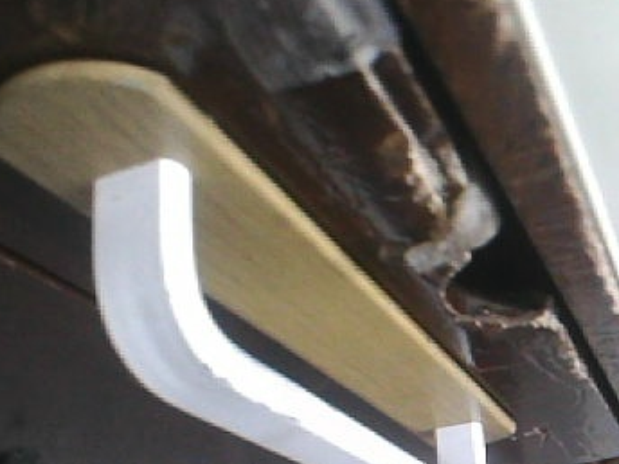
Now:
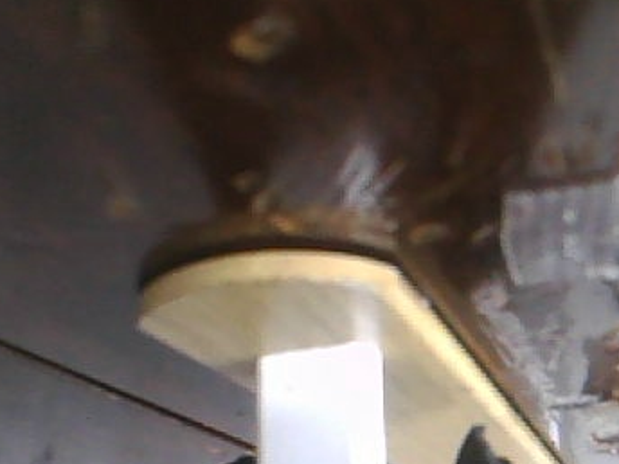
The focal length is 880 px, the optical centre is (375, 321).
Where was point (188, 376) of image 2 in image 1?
[42, 211]
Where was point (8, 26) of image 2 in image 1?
out of view
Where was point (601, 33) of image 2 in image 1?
out of view
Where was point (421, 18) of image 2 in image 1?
out of view
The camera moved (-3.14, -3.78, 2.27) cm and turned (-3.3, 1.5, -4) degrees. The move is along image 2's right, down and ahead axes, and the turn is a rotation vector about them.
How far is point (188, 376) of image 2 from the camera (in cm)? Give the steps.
Match in image 1: (42, 211)
Lens distortion: small
Without the rotation = (42, 211) rotated by (3.3, -1.5, 4) degrees = (22, 133)
Parallax in y = 133 − 376 = -243 px
Pixels from centre = 133 − 321 = -188 px
Depth = (focal length × move down − pixels from centre × move ahead) / parallax = (880 × (-3.78) − (-188) × 2.27) / (-243) = (-3326.4 − (-426.76)) / (-243) = -2899.64 / (-243) = 11.9 cm
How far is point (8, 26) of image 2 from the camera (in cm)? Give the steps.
Match in image 1: out of view, so can't triangulate
Depth by eye ≈ 5.6 cm
